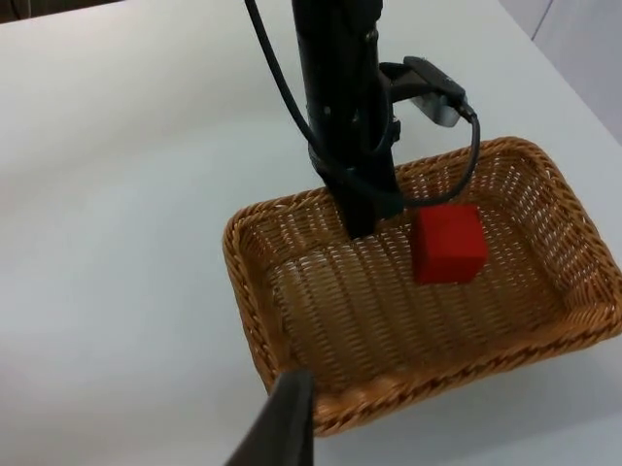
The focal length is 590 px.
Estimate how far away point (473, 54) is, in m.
0.684
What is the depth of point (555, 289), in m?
0.517
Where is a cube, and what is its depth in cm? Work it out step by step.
Pixel: (446, 244)
Edges: (448, 204), (450, 282)
Size in the image = sqrt((450 - 448)^2 + (282 - 204)^2) = 78 px
Physical size ≈ 6.7 cm
Depth = focal length * physical size / size in the image = 590 * 6.7 / 78 = 50.7 cm
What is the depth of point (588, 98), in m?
0.674
